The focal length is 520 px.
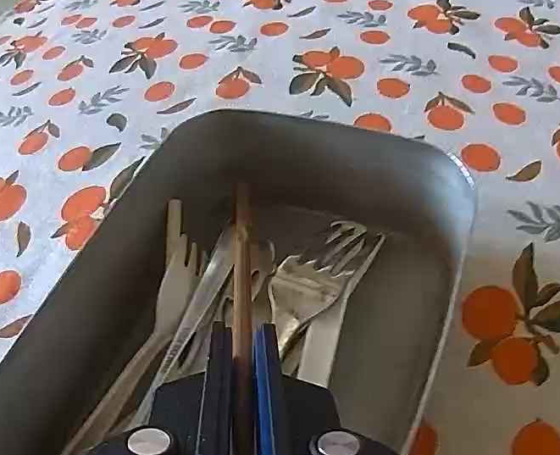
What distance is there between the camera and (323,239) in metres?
0.227

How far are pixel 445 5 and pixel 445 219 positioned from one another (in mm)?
246

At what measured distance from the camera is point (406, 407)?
17.7cm

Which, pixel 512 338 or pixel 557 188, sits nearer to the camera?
pixel 512 338

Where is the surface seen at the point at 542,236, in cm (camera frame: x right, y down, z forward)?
(12.1, 0.5, 21.9)

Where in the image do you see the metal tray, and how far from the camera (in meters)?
(449,184), 0.185 meters

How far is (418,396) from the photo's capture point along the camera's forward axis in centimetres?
17.6

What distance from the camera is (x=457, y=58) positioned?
316mm

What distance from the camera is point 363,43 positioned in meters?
0.337

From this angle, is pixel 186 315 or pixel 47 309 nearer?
pixel 47 309

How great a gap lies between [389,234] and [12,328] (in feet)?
0.579

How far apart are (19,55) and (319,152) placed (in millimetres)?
331

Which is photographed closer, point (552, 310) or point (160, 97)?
point (552, 310)

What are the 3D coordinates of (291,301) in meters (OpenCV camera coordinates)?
(0.004, 0.026, 0.184)

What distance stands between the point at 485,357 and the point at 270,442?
13.3cm

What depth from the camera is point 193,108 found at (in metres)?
0.308

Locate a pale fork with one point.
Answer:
(180, 269)

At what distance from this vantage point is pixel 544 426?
0.540ft

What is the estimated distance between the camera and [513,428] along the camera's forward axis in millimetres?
166
